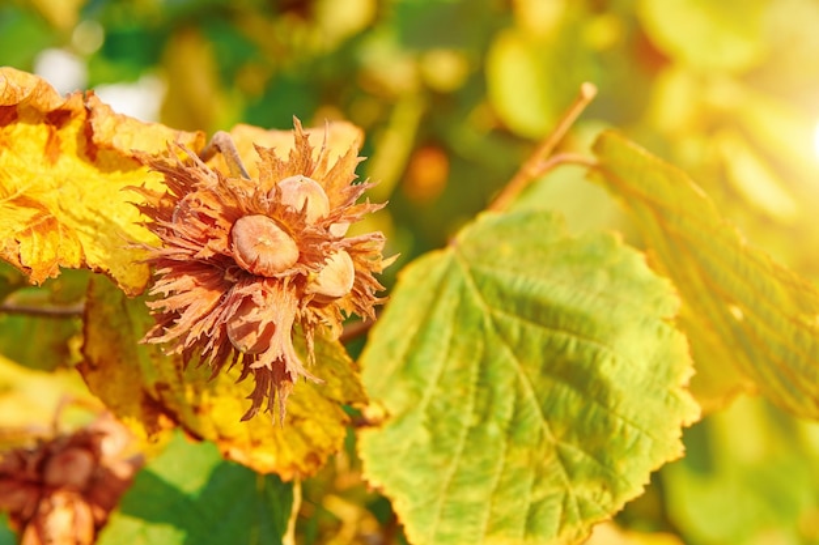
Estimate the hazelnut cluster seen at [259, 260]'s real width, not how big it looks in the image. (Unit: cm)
Around 6 centimetres across.

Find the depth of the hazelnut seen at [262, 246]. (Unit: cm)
The hazelnut seen at [262, 246] sits about 35 centimetres away.

